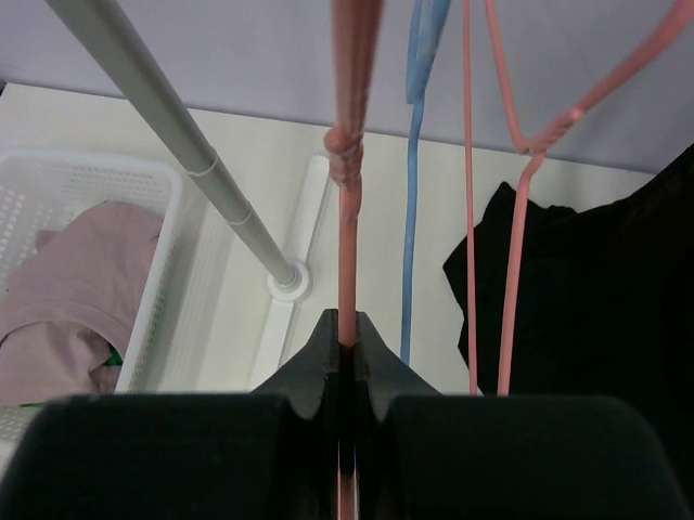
**Question:** How much more remote from the camera is the spot at [201, 204] than the spot at [586, 50]?
**Answer:** 194 mm.

**Question:** how far away is the spot at [365, 386] from the camera in this shot
**Answer:** 82 mm.

**Question:** The spot at [407, 197] — depth?
**Answer:** 599 mm.

